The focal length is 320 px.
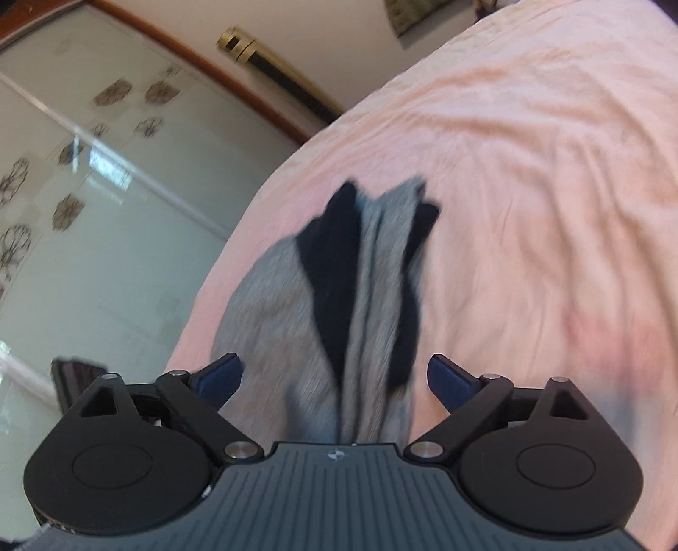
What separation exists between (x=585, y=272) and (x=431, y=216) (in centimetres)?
12.2

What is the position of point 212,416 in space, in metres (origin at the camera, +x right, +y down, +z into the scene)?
(-0.030, 0.031, 0.067)

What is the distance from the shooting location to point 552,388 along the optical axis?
7.5 centimetres

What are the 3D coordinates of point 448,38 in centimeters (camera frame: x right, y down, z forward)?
(45.2, -101.5, 94.0)

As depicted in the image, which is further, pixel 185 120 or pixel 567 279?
pixel 185 120

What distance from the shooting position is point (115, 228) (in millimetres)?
829

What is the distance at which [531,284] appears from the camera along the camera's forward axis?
134 mm

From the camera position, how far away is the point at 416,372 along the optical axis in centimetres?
16.2

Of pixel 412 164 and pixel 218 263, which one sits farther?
pixel 218 263

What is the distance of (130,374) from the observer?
2.520 feet

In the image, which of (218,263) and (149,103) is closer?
(218,263)

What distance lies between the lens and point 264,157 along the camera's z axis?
139.7cm

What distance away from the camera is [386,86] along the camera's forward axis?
1.744 feet

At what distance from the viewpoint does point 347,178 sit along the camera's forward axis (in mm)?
402

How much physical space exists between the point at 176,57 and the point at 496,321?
5.963ft

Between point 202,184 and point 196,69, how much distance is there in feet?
2.440

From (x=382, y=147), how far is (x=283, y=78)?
39.16 inches

